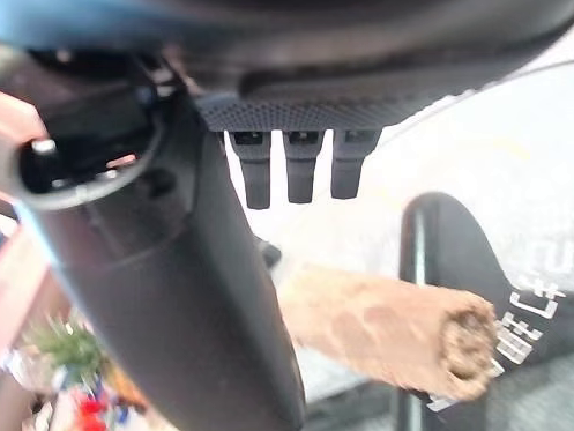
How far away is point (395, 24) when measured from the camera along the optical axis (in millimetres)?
53

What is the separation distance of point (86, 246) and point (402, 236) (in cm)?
35.2

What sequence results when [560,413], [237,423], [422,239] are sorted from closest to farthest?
1. [237,423]
2. [422,239]
3. [560,413]

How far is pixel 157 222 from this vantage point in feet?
0.206

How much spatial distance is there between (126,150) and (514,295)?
0.925ft

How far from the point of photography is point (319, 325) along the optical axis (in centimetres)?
32.9

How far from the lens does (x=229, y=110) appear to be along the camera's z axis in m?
0.075

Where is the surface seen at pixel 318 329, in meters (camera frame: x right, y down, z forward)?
(0.029, 0.108, 0.329)

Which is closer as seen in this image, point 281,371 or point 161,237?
point 161,237

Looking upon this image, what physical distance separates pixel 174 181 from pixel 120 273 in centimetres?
2.0

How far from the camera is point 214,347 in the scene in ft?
0.261

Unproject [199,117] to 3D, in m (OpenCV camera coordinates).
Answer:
(-0.018, -0.020, 0.071)

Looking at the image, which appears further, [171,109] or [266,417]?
[266,417]

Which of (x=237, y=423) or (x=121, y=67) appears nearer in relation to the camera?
(x=121, y=67)

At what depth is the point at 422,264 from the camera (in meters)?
0.335

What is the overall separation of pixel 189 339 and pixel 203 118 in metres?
0.050

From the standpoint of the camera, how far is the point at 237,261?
78 mm

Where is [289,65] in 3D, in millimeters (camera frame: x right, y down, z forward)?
(0, -25, 58)

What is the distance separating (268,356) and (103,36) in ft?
0.247

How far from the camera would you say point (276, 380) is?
3.54 inches

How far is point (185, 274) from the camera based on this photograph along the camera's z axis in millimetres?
69

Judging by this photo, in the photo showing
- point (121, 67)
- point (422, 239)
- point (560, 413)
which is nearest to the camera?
point (121, 67)

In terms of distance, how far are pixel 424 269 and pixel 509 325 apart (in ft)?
0.291
